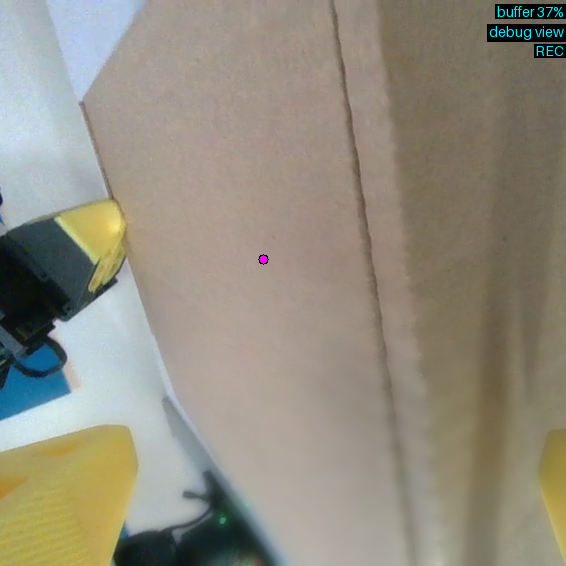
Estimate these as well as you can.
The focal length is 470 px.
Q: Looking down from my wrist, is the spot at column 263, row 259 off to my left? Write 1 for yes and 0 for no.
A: 1
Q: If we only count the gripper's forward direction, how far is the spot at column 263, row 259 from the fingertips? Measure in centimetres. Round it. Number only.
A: 4
